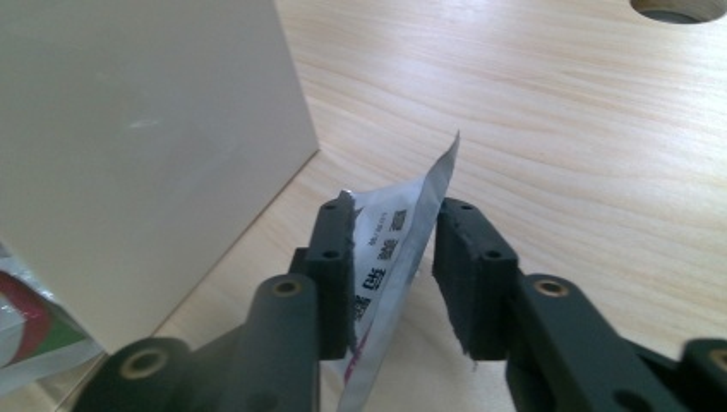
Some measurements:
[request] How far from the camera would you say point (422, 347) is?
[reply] 12.9 centimetres
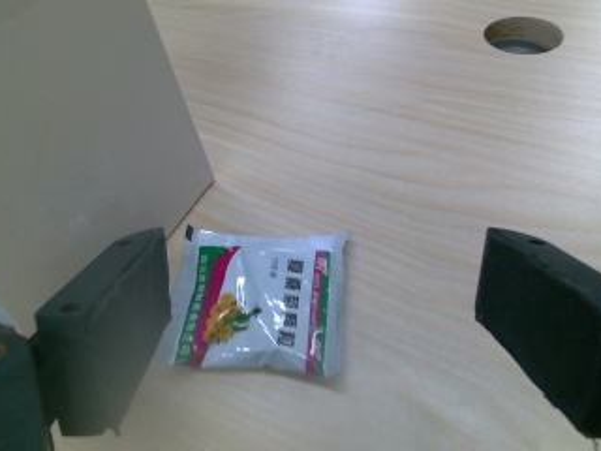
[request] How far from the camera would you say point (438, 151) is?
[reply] 22.8 centimetres
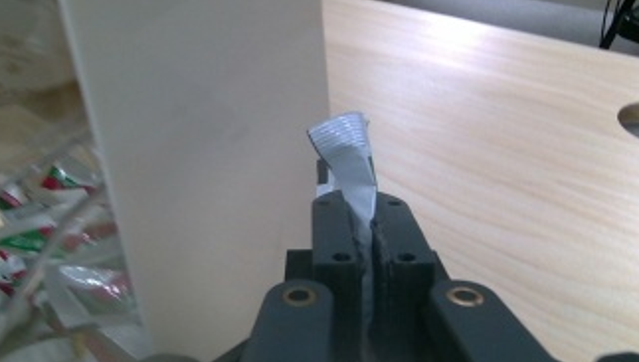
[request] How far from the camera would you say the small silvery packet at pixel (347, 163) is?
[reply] 11.7 centimetres
